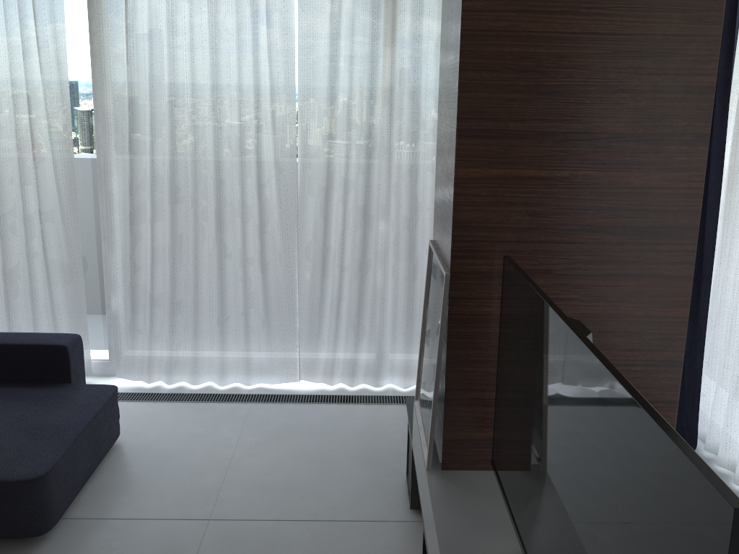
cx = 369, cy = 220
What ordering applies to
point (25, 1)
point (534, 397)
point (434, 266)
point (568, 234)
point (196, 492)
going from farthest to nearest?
1. point (25, 1)
2. point (196, 492)
3. point (434, 266)
4. point (568, 234)
5. point (534, 397)

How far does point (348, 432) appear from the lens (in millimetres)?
3406

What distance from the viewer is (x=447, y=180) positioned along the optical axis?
2.15 metres

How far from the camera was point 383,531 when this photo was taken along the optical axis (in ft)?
8.62

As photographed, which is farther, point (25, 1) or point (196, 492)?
point (25, 1)

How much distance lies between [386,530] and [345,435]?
2.56ft

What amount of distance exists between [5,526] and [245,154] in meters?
2.08

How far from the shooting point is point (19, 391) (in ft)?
10.1

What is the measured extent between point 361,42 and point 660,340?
7.46 ft

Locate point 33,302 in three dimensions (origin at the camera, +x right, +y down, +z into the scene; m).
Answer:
(-2.02, 0.50, 3.84)

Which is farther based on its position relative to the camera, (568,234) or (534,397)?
(568,234)

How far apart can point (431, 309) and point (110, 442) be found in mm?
1842

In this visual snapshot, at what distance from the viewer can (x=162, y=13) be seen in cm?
355

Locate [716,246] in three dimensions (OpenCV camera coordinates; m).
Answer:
(1.75, 0.13, 3.22)

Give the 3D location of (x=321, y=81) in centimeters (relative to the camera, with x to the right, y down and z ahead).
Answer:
(-27, -79, 362)

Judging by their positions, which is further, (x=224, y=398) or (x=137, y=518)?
(x=224, y=398)

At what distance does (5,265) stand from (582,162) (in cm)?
336

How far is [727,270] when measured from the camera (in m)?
3.10

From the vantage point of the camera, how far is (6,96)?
3.67 meters

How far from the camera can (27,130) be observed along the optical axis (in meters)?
3.69

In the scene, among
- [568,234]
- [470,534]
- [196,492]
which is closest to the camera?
[470,534]

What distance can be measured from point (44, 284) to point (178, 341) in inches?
34.9

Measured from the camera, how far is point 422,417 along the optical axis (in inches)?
96.7
